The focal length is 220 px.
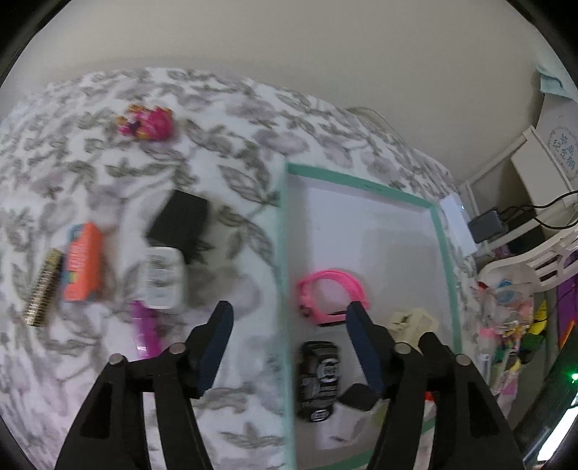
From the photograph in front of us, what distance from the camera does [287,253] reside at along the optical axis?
0.207 m

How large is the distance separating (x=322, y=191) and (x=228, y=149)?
0.395 feet

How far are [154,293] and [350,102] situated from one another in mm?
447

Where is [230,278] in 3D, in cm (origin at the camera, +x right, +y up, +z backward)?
(-5.0, -2.6, -18.6)

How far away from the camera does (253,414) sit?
0.485ft

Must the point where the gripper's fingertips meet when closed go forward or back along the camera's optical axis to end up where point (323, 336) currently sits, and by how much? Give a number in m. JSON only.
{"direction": "forward", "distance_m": 0.058}

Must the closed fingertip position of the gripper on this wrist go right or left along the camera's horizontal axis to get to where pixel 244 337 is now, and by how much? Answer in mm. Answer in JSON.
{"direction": "left", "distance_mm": 36}

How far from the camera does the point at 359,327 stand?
9.3 cm

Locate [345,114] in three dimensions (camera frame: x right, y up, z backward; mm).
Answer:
(104, 244, -341)

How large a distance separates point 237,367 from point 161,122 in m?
0.259

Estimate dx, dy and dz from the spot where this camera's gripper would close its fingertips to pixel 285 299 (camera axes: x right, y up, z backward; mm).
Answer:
(-2, -4, -40)

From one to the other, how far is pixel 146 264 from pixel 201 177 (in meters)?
0.118

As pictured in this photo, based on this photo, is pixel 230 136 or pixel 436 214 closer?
pixel 230 136

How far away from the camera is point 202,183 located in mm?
210

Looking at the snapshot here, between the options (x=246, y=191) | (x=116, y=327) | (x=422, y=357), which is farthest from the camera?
(x=246, y=191)

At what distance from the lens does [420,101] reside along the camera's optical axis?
1.030 ft

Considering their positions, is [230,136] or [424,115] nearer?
[230,136]

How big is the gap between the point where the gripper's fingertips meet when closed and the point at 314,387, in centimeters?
7.4

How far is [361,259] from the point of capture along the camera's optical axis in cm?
23.1

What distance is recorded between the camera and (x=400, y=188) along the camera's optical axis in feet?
1.003

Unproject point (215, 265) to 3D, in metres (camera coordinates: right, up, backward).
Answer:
(-0.063, -0.015, -0.186)

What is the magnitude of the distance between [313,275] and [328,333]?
5.7 cm

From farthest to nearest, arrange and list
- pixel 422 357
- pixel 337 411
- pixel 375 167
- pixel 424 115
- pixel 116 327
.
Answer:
pixel 424 115 → pixel 375 167 → pixel 337 411 → pixel 116 327 → pixel 422 357

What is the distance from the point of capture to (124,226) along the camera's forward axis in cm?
16.9

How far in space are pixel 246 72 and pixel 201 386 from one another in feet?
1.496

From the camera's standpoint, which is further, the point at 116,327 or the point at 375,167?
the point at 375,167

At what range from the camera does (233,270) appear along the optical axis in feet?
0.621
